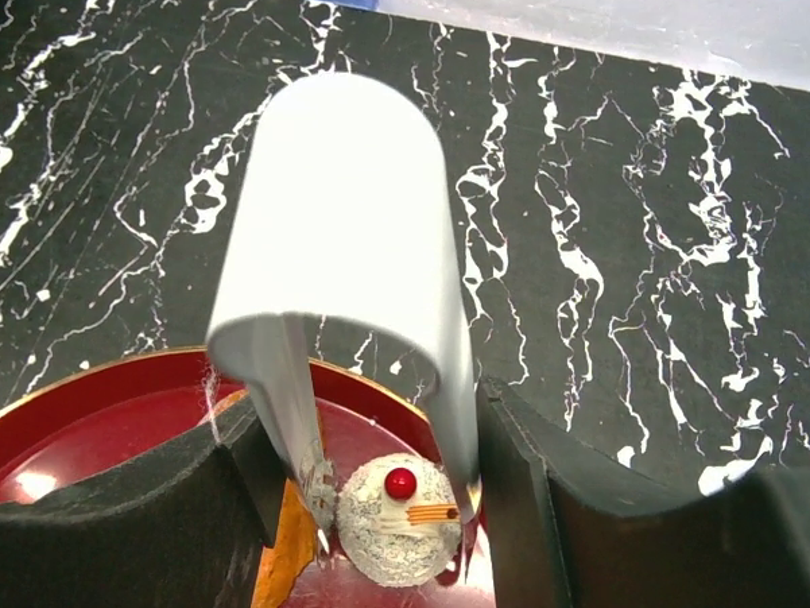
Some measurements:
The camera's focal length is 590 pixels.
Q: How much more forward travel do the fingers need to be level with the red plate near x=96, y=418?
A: 6.1 cm.
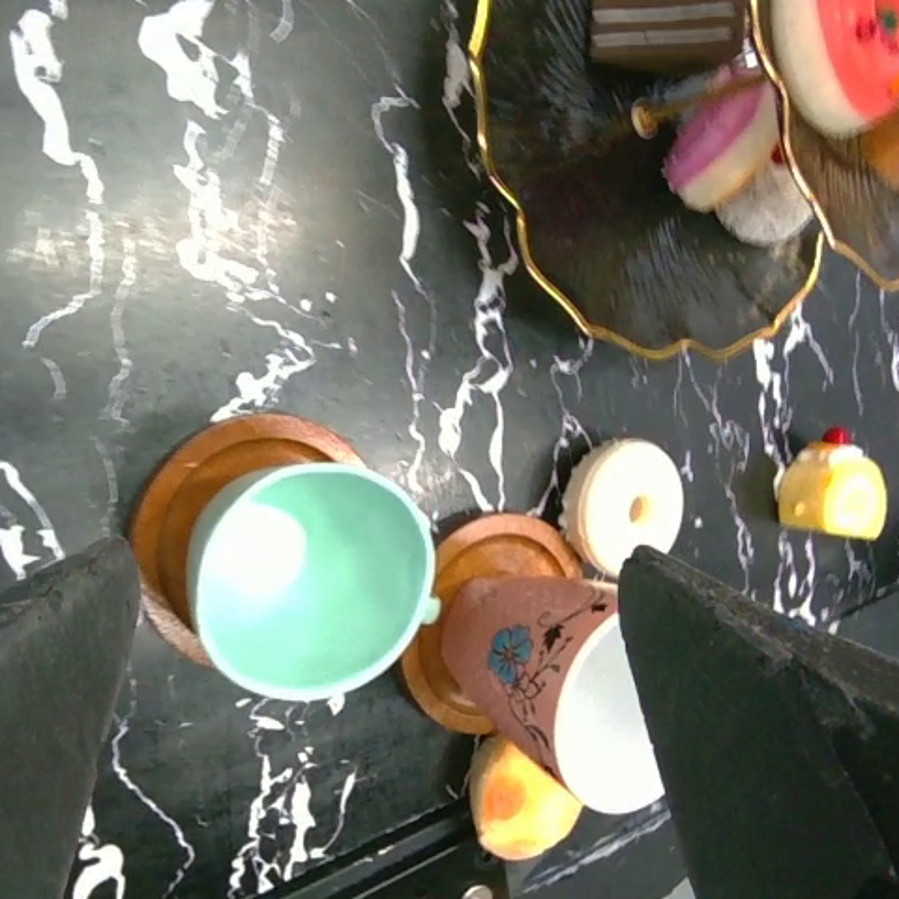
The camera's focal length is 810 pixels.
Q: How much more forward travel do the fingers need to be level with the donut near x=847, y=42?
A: 18.3 cm.
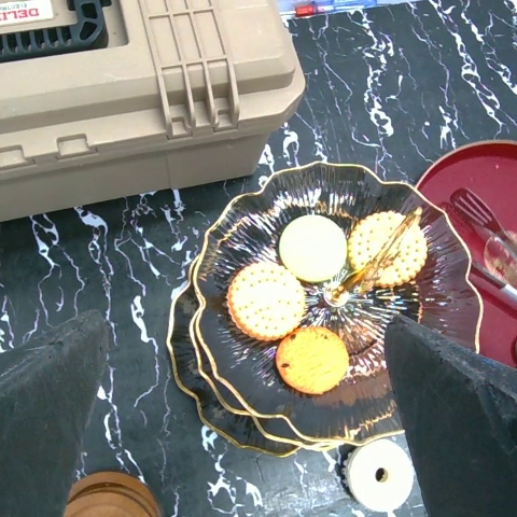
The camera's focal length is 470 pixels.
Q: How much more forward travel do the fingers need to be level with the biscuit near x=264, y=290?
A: 8.6 cm.
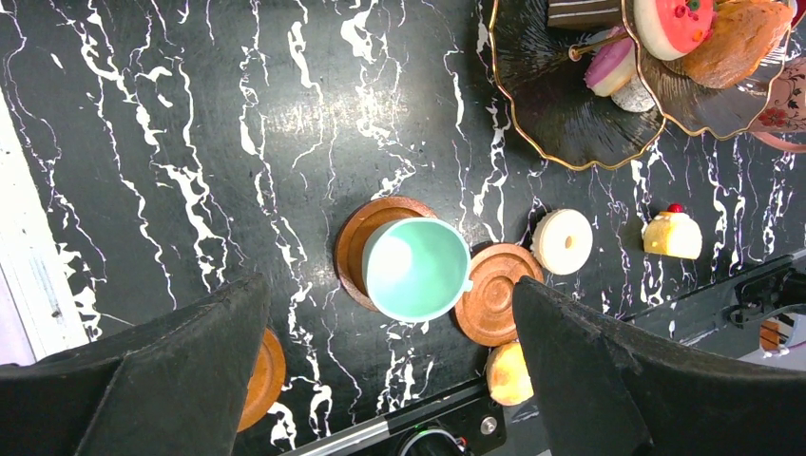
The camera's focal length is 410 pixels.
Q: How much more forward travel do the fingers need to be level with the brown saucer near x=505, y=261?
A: 16.7 cm.
